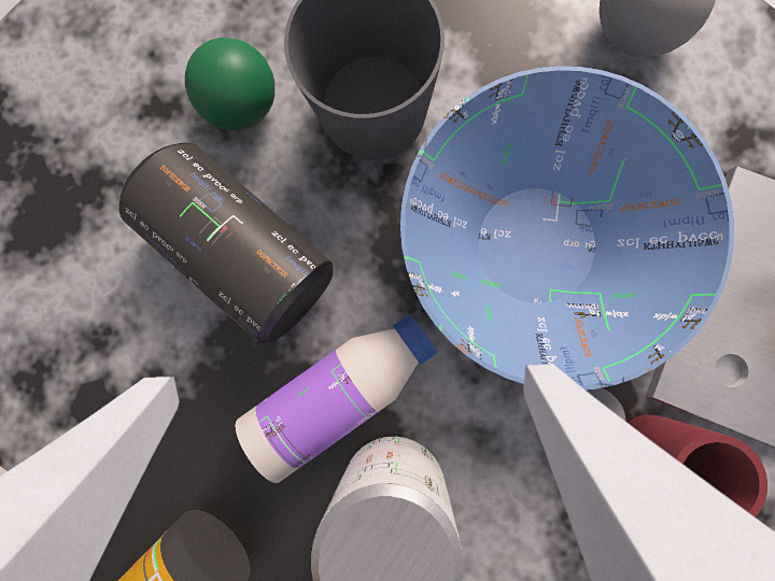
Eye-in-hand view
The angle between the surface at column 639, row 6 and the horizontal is 51 deg.
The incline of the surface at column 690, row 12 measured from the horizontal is 49 deg.
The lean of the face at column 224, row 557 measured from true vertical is 0 deg.
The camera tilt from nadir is 6 deg.
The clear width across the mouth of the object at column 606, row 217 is 17.3 cm.
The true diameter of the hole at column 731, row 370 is 2.1 cm.
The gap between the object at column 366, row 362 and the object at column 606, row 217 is 2.2 cm.
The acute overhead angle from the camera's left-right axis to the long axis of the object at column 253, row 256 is 41 deg.
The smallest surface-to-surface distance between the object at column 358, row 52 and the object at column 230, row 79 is 2.5 cm.
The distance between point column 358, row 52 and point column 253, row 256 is 16.4 cm.
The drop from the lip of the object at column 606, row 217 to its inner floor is 6.5 cm.
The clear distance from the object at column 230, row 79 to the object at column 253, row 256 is 1.8 cm.
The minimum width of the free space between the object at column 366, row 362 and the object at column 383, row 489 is 1.4 cm.
